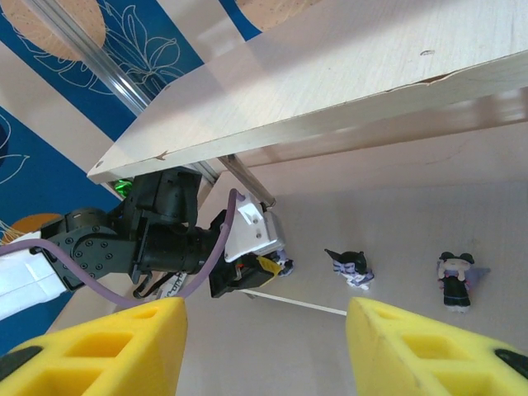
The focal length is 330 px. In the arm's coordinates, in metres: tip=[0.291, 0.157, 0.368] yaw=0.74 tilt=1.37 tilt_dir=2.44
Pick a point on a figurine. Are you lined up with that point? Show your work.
Figurine: pixel (349, 263)
Where the gripper would land if lowered straight down: (288, 331)
Offset right in the picture: about -0.036 m (measured parallel to the ground, though from here the point appears right of the landing spot)
Offset up in the picture: about 0.193 m
Picture right, in the arm's axes = (cos(yaw), sin(yaw)) = (cos(0.74), sin(0.74)) = (0.738, 0.674)
Picture up, in the arm's axes = (-sin(yaw), cos(yaw)) = (-0.674, 0.738)
Move = offset right * picture right + offset up * picture up = -0.036 * (0.738, 0.674) + 0.193 * (-0.674, 0.738) = (-0.157, 0.118) m
Target = tip + move = (0.291, 0.157) + (-0.157, 0.118) = (0.134, 0.275) m
Distance to move = sqrt((-0.157)^2 + 0.118^2) = 0.196 m
Lined up (within 0.02 m)? 0.196 >= 0.02, so no
